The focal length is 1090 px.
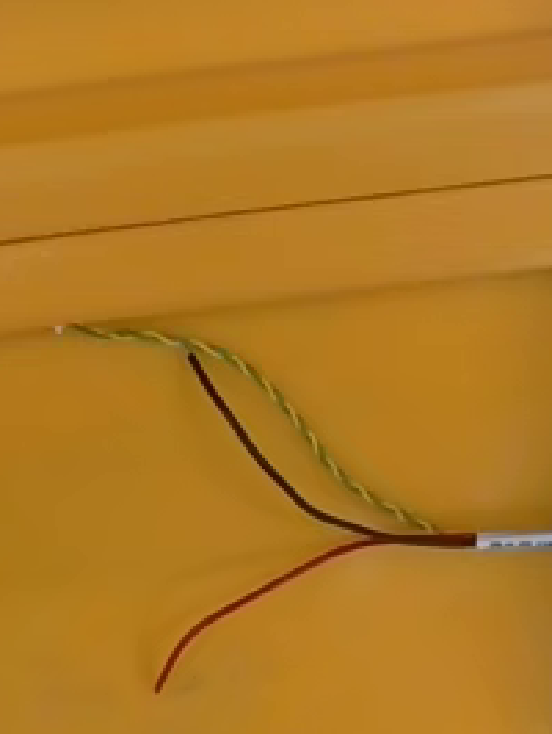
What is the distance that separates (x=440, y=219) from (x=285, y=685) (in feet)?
0.483

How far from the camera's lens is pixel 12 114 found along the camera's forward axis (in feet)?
0.718

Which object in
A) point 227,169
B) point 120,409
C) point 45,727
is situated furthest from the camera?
point 45,727

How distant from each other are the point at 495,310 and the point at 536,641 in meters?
0.093

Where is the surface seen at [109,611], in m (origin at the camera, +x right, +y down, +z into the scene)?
(-0.043, 0.063, 0.274)

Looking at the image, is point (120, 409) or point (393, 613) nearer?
point (120, 409)

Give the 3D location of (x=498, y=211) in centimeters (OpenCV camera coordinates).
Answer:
(3.7, -2.5, 19.2)

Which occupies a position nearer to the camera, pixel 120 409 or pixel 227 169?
pixel 227 169

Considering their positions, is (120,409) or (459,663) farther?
(459,663)

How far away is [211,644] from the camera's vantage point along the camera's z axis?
0.919ft

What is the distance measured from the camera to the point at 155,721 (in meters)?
0.286

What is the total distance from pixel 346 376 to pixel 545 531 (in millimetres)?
67

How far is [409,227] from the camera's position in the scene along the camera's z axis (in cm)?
19.1

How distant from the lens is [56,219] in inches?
7.28

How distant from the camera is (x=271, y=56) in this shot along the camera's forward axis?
0.798 ft

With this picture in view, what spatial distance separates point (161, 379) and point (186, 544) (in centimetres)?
4.4

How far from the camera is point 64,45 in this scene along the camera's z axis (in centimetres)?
23.7

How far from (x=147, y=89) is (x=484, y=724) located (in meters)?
0.188

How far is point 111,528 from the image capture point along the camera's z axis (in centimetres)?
26.8

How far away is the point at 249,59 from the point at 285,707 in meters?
0.163

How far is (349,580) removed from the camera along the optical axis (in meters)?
0.279

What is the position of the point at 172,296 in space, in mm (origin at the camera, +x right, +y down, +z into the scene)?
(-18, -12, 190)

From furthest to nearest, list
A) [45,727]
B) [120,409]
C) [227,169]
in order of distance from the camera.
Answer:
1. [45,727]
2. [120,409]
3. [227,169]
